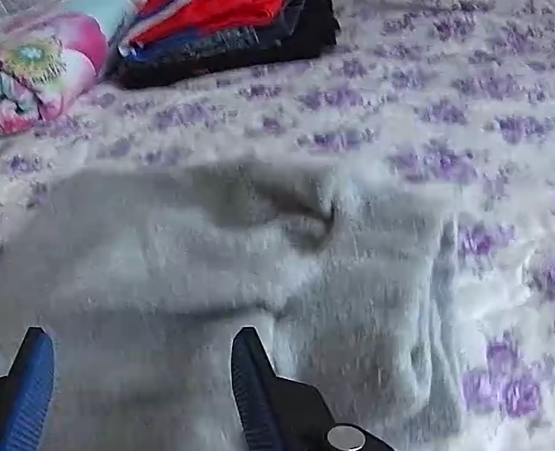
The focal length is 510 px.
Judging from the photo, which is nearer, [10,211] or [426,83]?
[10,211]

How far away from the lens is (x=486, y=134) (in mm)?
389

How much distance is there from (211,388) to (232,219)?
3.44 inches

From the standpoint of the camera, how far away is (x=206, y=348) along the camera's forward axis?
15.9 cm

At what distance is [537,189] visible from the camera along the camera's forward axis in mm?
315

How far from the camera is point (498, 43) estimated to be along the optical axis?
0.562 metres

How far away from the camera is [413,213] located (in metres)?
0.193

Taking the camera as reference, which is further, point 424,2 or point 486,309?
point 424,2

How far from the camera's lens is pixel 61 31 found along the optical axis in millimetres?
633

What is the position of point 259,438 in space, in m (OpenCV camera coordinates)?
(-0.002, 0.040, 0.091)

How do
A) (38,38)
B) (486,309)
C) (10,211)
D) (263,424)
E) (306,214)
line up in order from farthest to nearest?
(38,38) > (10,211) > (486,309) > (306,214) > (263,424)

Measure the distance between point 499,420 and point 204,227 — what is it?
151mm

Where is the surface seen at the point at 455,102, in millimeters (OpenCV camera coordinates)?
(170, -109, 445)

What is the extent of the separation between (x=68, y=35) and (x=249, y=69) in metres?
0.260

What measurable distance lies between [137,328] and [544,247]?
23.0 cm

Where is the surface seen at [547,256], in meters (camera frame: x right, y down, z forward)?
(0.157, 0.018, 0.262)

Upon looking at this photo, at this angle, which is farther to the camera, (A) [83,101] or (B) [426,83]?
(A) [83,101]

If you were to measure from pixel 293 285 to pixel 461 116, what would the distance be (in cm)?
31.7

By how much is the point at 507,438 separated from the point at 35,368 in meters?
0.175

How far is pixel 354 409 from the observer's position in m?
0.138

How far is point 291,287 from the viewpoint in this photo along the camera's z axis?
17.0cm

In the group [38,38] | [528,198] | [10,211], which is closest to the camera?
[528,198]

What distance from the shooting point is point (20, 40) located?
23.58 inches
